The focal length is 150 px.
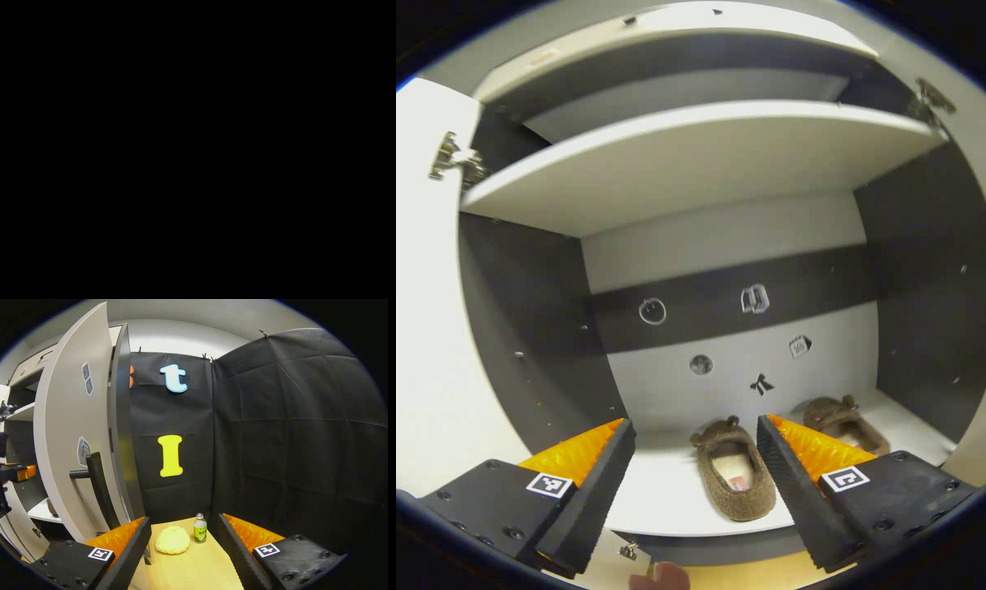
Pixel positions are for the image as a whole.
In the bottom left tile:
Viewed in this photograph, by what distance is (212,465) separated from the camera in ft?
3.984

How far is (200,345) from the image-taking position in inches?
45.74

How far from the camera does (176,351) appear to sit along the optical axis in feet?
3.531

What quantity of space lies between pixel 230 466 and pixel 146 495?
0.671 metres

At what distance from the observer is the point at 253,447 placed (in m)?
0.833

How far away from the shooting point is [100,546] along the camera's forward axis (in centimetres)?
6.2

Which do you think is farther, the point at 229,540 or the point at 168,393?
the point at 168,393

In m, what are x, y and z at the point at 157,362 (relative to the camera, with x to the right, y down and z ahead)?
(-0.277, -0.767, 0.984)

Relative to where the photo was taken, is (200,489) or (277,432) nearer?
(277,432)

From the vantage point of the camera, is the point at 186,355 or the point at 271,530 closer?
the point at 271,530

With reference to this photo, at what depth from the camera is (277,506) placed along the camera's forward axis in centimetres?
65.7

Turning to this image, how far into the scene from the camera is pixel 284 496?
2.038 ft

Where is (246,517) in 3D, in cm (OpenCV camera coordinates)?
(39.0, 57.9, 86.5)

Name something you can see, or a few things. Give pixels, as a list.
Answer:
- wooden table (188, 576)

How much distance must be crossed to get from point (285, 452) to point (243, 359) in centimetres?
72.2

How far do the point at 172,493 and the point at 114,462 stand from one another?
0.864 meters

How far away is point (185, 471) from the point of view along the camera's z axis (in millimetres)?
1128

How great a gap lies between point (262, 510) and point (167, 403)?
1.064 m
